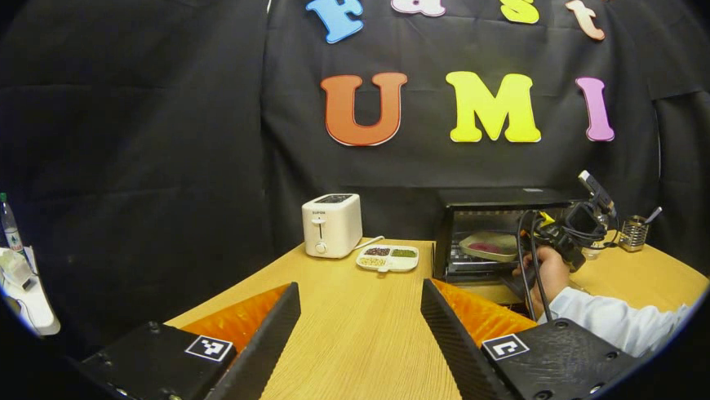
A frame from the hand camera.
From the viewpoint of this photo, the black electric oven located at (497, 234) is 0.573 m away.
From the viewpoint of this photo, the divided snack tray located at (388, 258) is 0.615 m away.
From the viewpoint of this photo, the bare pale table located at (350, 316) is 0.400 m away.
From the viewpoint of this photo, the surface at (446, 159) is 0.807 m away.
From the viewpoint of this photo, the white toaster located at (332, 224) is 0.623 m away.
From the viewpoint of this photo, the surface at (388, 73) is 0.802 m away.
